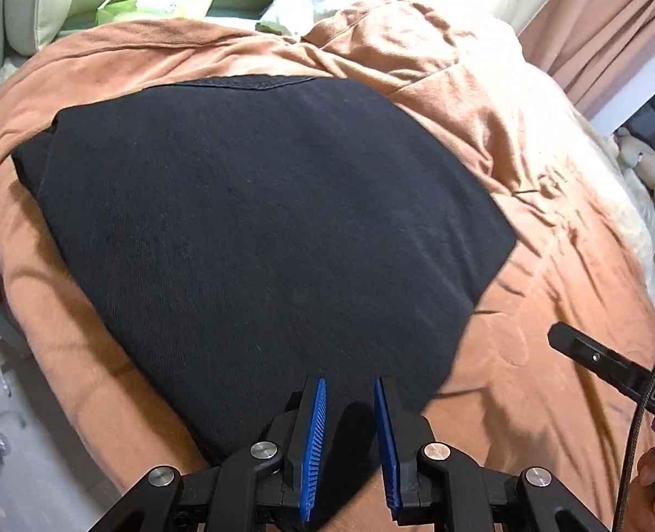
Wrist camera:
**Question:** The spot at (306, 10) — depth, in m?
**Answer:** 0.360 m

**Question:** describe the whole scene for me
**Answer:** A piece of black fabric lies on a rumpled orange-brown cloth, with a black gripper with blue-lined fingers reaching in from the bottom. Part of a hand and another black device with a cable show at the right edge. Some pale items sit along the top, with a pinkish curtain at the upper right.

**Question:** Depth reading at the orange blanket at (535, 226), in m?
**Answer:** 0.395 m

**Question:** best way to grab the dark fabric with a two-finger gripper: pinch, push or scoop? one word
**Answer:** Pinch

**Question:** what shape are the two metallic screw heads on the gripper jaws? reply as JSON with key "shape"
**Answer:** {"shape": "round"}

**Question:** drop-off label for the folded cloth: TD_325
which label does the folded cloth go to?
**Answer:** TD_325

